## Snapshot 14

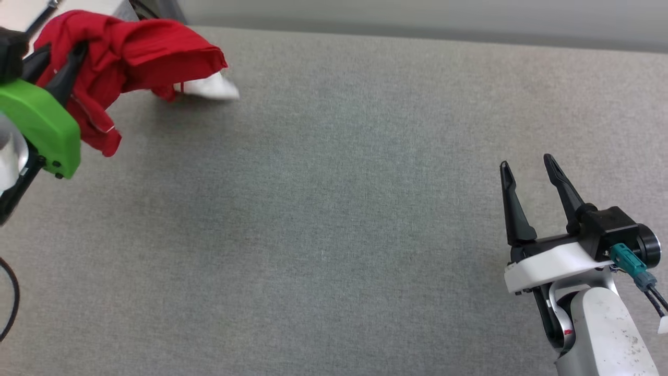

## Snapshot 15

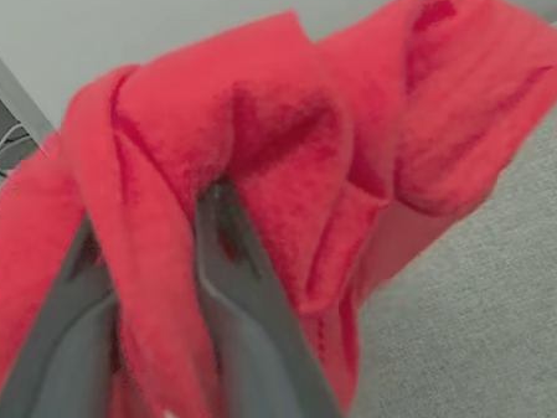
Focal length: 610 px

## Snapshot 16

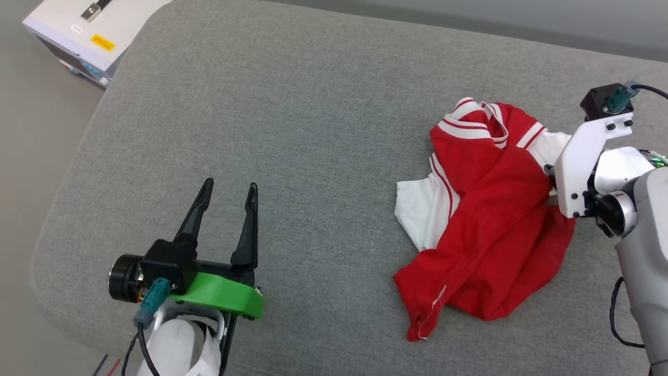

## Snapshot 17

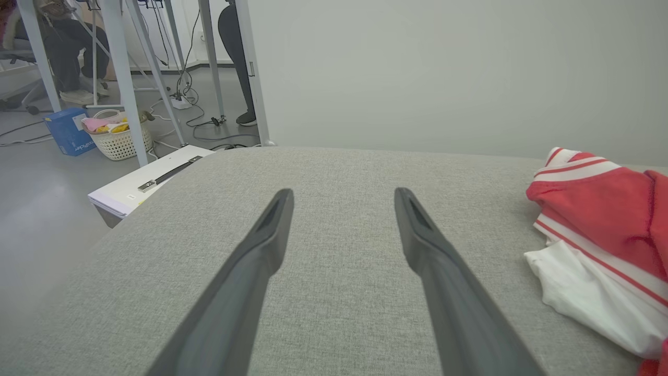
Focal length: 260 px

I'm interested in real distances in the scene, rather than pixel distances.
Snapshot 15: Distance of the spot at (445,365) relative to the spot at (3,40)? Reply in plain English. Just about 439 mm.
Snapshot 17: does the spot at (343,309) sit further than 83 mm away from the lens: yes
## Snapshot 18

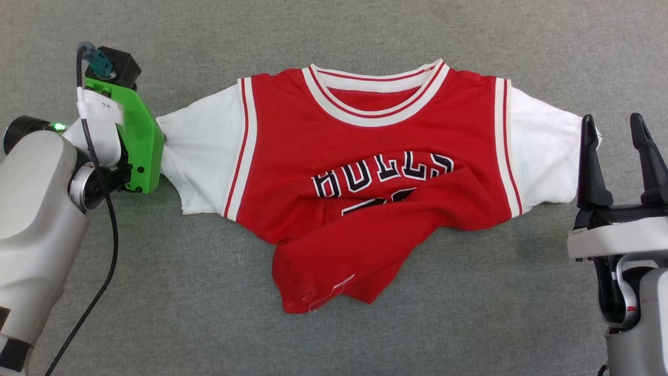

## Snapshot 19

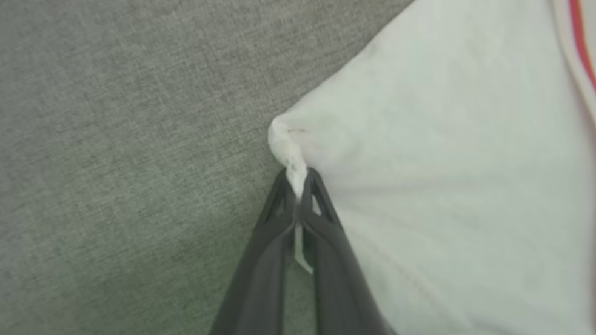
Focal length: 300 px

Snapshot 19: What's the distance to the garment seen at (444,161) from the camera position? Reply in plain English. About 94 mm from the camera.
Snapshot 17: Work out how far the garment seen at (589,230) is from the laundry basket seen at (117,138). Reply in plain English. Straight line: 1363 mm.
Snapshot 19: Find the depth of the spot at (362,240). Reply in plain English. Approximately 97 mm.
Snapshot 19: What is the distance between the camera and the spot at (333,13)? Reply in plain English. The spot at (333,13) sits about 87 mm away.
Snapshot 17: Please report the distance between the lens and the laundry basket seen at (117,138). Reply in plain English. It's 999 mm away.
